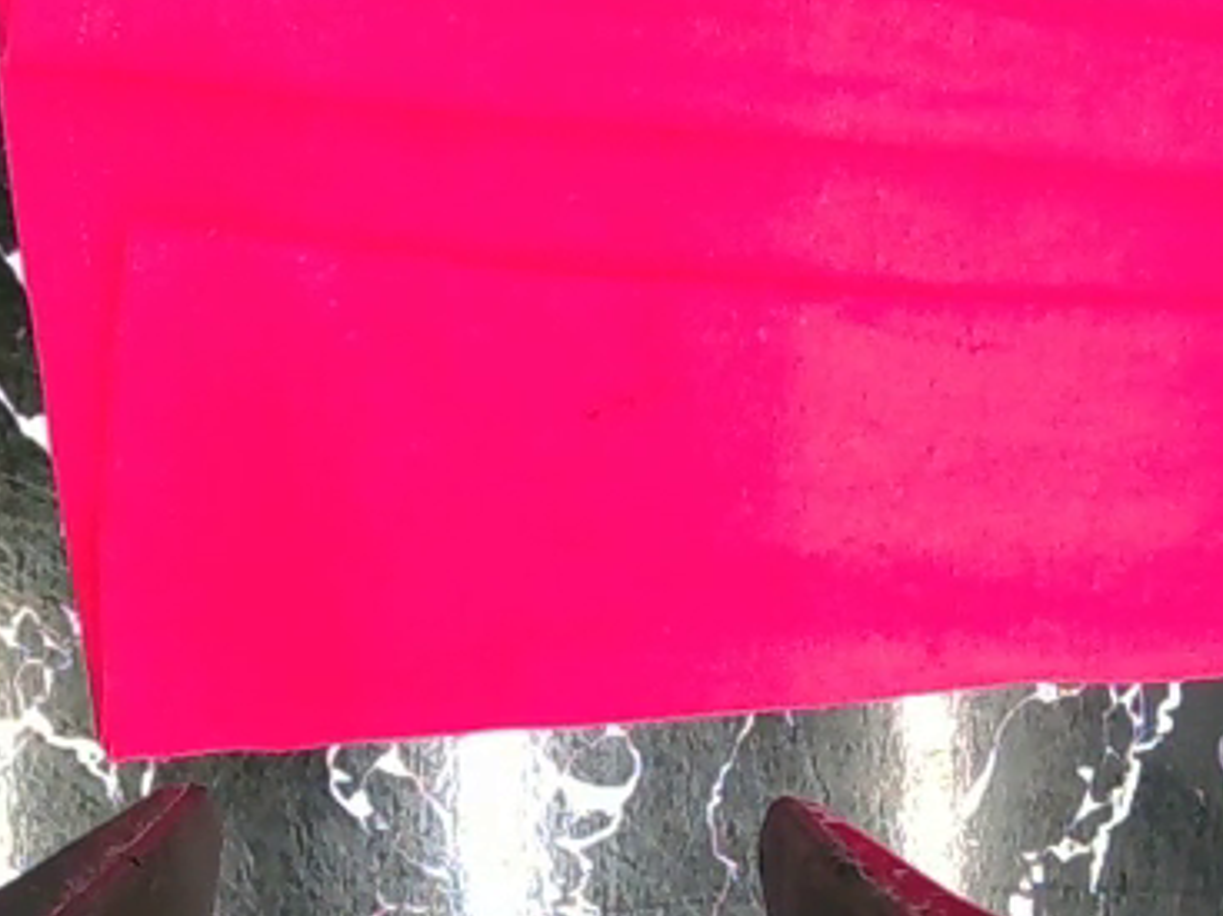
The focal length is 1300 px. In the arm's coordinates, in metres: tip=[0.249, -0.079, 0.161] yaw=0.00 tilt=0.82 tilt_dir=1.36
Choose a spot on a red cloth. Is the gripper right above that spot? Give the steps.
Red cloth: pixel (614, 278)
Where the gripper would land: (346, 692)
Offset right in the image ≈ 0.060 m
Offset up in the image ≈ 0.095 m
Image right, in the arm's axes = (cos(yaw), sin(yaw)) = (cos(0.00), sin(0.00)) = (1.000, 0.000)
Image up, in the arm's axes = (-sin(yaw), cos(yaw)) = (0.000, 1.000)
Move = offset right × image right + offset up × image up = 0.060 × (1.000, 0.000) + 0.095 × (0.000, 1.000) = (0.060, 0.095) m
Goal = tip + move = (0.249, -0.079) + (0.060, 0.095) = (0.309, 0.016) m
Distance to move = √(0.060² + 0.095²) = 0.112 m
Lined up (within 0.02 m)? 0.112 ≥ 0.02, so no
